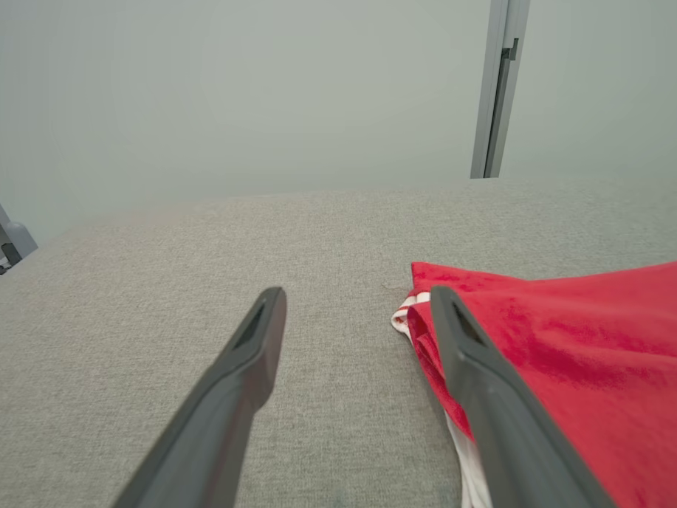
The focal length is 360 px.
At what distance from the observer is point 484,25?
23.51 inches

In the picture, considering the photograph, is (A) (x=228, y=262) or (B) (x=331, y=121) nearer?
(A) (x=228, y=262)

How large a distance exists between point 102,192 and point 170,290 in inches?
23.34

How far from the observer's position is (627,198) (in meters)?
0.345

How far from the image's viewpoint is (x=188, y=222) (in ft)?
1.341

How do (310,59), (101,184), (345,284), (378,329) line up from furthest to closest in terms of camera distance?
(101,184)
(310,59)
(345,284)
(378,329)

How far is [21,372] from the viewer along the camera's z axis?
0.782 feet

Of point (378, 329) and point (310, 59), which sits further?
point (310, 59)

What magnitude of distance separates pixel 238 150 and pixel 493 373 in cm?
70.9

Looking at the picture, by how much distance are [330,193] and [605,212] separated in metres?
0.293

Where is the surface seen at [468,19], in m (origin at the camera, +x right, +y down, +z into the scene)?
(0.216, -0.391, 0.593)

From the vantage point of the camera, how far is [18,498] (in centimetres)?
17.0

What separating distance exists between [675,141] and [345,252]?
0.805 meters

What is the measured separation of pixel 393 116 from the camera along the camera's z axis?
674 millimetres

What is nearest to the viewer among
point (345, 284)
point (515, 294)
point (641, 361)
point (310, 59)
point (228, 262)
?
point (641, 361)

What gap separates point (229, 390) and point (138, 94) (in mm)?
736

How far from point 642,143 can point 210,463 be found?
3.044ft

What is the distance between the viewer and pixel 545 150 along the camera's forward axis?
708 millimetres

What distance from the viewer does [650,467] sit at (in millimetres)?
108

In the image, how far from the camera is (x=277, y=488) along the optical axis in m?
0.160

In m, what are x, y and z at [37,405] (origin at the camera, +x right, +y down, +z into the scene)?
(-0.176, 0.089, 0.213)

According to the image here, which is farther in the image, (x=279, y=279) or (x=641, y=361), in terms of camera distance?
(x=279, y=279)

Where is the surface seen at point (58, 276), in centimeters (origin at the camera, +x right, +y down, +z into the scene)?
(-25.4, 2.1, 34.0)
